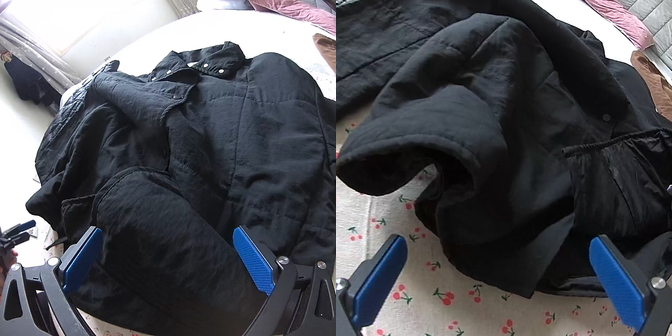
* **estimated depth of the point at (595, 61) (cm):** 31
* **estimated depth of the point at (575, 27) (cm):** 53
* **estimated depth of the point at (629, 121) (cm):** 33
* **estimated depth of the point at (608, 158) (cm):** 28
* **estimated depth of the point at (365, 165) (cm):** 12
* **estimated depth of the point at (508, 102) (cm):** 21
